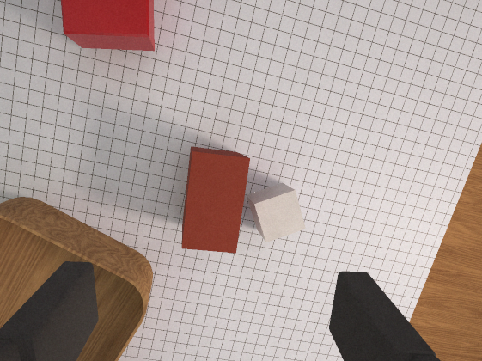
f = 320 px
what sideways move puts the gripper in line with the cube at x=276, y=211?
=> 4.8 centimetres to the right
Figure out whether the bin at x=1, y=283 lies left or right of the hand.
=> left
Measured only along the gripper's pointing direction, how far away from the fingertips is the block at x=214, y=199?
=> 11.9 centimetres
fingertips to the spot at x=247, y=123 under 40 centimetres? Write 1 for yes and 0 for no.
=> 1
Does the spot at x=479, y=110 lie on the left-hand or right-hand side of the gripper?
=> right
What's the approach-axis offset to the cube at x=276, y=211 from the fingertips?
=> 14.7 centimetres
